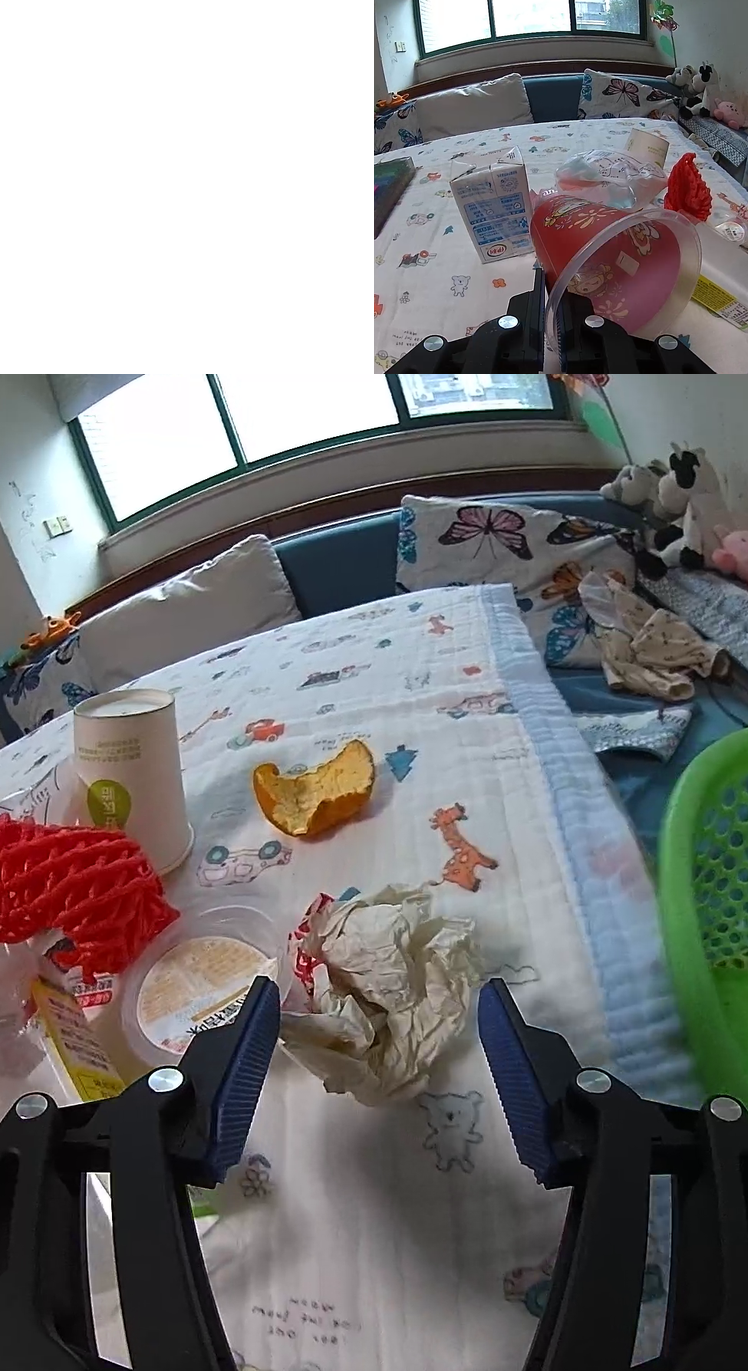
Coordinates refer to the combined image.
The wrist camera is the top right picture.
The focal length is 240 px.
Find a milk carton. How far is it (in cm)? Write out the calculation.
Position in the image: (495, 204)
Opposite edges: (460, 212), (529, 198)
Apparent span = √((529 − 460)² + (212 − 198)²) = 70 px
Real span ≈ 6.2 cm
Depth = focal length × real span / apparent span = 240 × 6.2 / 70 = 21.3 cm
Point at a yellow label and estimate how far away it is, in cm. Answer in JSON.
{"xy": [725, 293], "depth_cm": 14.4}
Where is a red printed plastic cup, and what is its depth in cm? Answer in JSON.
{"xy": [609, 262], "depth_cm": 14.0}
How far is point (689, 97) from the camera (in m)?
1.140
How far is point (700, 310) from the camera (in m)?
0.177
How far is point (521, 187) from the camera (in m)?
0.199
